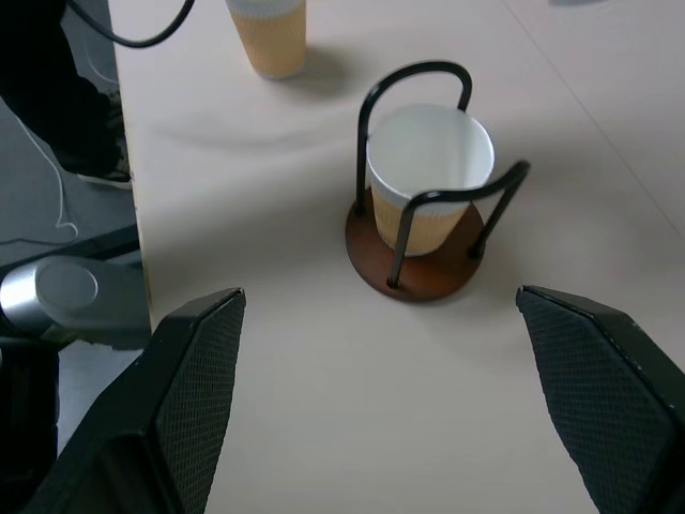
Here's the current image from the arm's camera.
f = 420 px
3D distance between the surface at x=653, y=441 and the surface at x=643, y=156 = 0.384 m
the surface at x=653, y=441 distance from viewpoint = 0.061 m
the surface at x=91, y=141 z distance from camera = 1.026 m
3D distance between the surface at x=411, y=320 and the surface at x=272, y=112 = 0.224 m
the surface at x=127, y=124 distance from the surface at x=91, y=141 = 0.784 m
depth to the surface at x=643, y=156 = 0.356 m
distance camera to the surface at x=411, y=320 = 0.308 m
greater camera distance (the surface at x=345, y=304, the surface at x=272, y=112) = The surface at x=272, y=112
